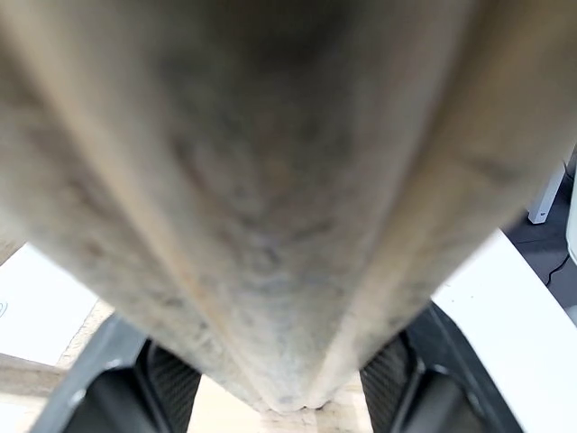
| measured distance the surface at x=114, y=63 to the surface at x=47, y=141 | 0.6 inches |
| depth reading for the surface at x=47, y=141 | 1.5 inches |
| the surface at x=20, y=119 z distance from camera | 1.4 inches |
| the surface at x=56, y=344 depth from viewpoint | 9.6 inches |
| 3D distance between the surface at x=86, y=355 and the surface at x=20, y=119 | 1.7 inches |
